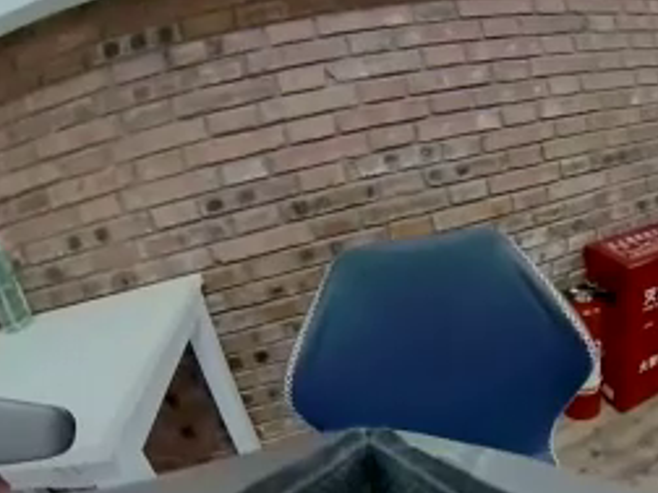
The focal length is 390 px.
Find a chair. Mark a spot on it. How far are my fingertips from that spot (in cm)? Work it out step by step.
Where the fingertips would meet: at (343, 427), depth ≈ 10.7 cm
Chair: at (445, 327), depth ≈ 57.8 cm
Ahead = object depth − fingertip depth = 57.8 − 10.7 = 47.1 cm
Right of the fingertips ≈ 12.3 cm
Down from the fingertips ≈ 7.4 cm
Straight-line distance = √(ahead² + right² + down²) = √(47.1² + 12.3² + 7.4²) = 49.2 cm
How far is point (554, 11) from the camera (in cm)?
95.3
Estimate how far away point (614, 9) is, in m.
0.988
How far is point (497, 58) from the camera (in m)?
0.950
